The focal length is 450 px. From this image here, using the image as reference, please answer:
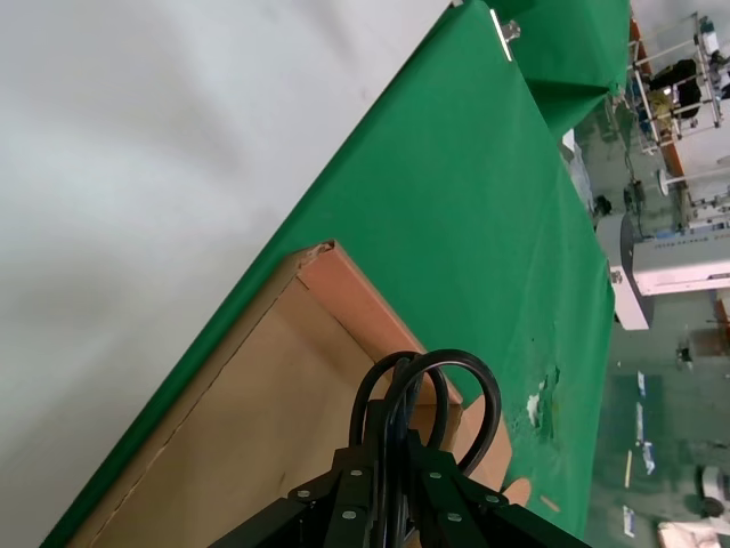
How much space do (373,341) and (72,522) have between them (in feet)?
0.680

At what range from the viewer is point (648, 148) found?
4918 mm

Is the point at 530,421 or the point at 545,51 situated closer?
the point at 530,421

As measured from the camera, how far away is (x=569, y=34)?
105.1 centimetres

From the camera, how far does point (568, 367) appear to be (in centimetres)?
65.5

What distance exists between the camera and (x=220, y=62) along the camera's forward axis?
0.970 ft

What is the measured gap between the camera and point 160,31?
268 mm

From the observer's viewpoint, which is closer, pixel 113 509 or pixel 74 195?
pixel 113 509

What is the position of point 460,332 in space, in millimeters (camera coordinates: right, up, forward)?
(96, -58, 463)

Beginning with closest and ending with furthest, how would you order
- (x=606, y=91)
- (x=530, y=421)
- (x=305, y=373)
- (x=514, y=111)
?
(x=305, y=373) < (x=530, y=421) < (x=514, y=111) < (x=606, y=91)

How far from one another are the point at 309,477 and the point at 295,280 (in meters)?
0.135

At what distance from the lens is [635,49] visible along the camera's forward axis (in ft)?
16.749

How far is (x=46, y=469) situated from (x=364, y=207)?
27.4 cm

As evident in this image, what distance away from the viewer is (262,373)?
0.943ft

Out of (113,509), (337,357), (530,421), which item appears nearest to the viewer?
(113,509)

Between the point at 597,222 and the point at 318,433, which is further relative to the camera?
the point at 597,222

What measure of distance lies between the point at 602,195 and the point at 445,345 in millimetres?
3615

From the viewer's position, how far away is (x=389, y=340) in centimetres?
33.2

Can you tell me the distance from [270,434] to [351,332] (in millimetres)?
96

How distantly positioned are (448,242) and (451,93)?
18.5 cm

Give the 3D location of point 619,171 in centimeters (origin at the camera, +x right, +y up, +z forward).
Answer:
(234.9, 97.9, 412.5)

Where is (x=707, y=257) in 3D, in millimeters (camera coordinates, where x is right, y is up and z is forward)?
(1938, 112, 2517)

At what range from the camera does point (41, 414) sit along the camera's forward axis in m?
0.198
